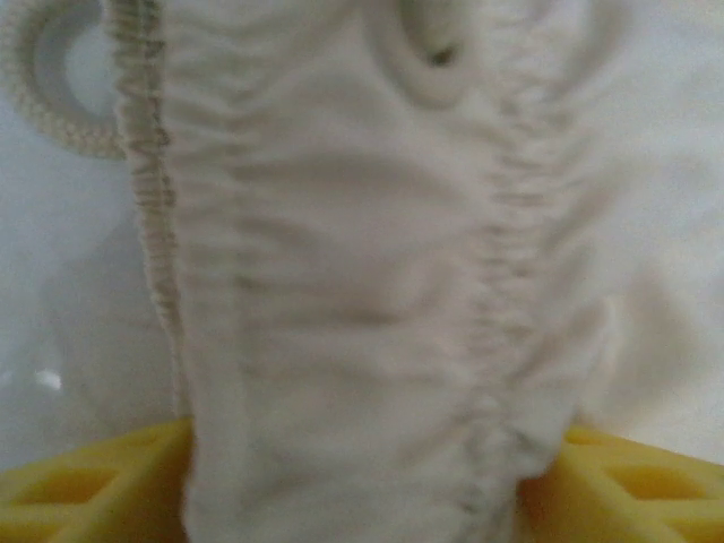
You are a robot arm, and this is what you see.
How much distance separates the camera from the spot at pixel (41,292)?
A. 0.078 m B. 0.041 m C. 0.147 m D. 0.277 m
A
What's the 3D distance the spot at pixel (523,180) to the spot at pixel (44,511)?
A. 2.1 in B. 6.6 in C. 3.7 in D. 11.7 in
C
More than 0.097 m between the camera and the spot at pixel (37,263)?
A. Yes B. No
B
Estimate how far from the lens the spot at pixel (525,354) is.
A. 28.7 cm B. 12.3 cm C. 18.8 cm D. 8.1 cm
D
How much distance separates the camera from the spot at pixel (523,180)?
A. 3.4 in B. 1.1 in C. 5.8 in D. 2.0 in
A
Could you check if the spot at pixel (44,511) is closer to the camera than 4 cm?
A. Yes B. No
B
